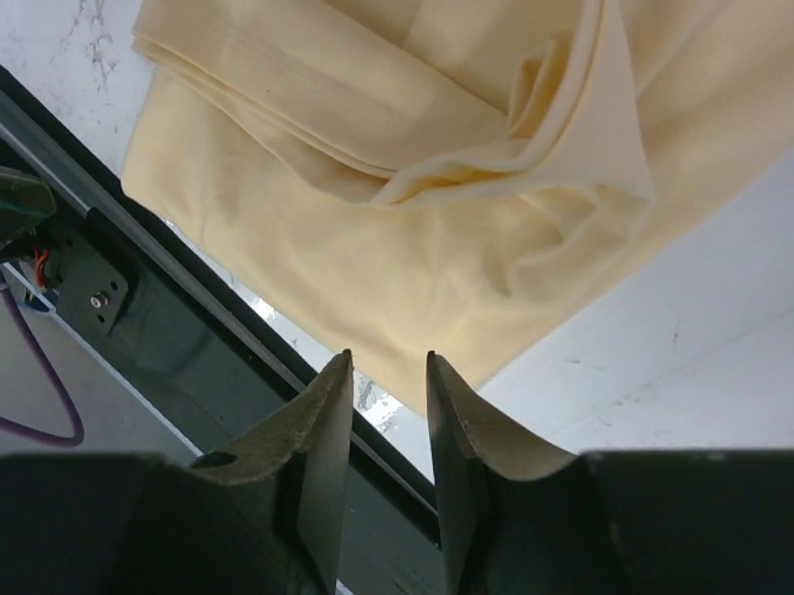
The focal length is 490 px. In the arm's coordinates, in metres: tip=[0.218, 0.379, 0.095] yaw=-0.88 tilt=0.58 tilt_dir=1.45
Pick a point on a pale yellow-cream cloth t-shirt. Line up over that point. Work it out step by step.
Pale yellow-cream cloth t-shirt: pixel (426, 174)
Going straight down, the gripper lands at: (452, 287)
Offset right in the picture ≈ 0.007 m (measured parallel to the ground, though from here the point appears left of the landing spot)
Offset up in the picture ≈ 0.057 m
Picture right, in the arm's axes = (cos(yaw), sin(yaw)) = (cos(-0.88), sin(-0.88)) = (0.637, -0.771)
Picture up, in the arm's axes = (-sin(yaw), cos(yaw)) = (0.771, 0.637)
Move = offset right * picture right + offset up * picture up = 0.007 * (0.637, -0.771) + 0.057 * (0.771, 0.637) = (0.048, 0.031) m
New position = tip + move = (0.218, 0.379) + (0.048, 0.031) = (0.266, 0.410) m
Distance to move = sqrt(0.048^2 + 0.031^2) = 0.057 m
Already lined up (within 0.02 m)? 0.057 >= 0.02, so no
